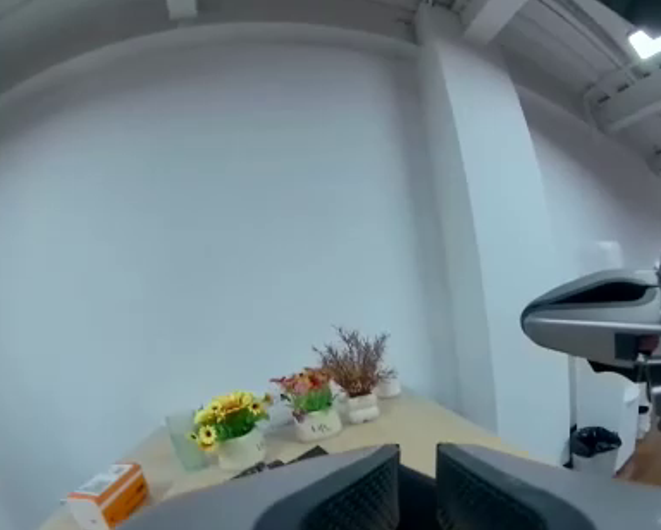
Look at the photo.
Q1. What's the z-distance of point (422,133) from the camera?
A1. 131.5 cm

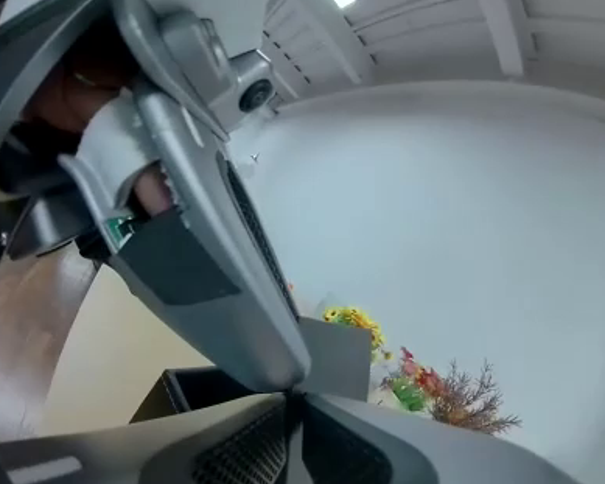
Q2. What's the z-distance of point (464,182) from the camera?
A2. 111.7 cm

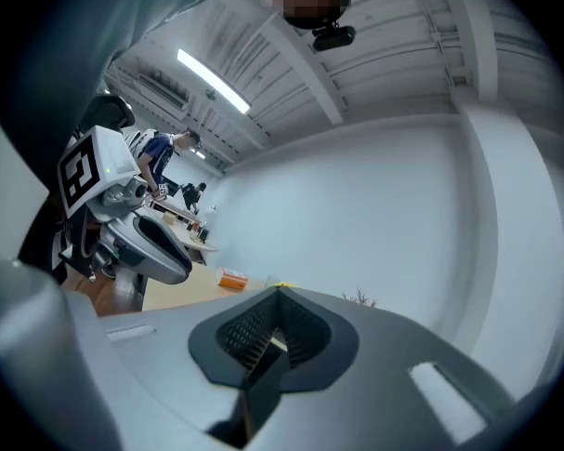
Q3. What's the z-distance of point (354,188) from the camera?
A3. 113.3 cm

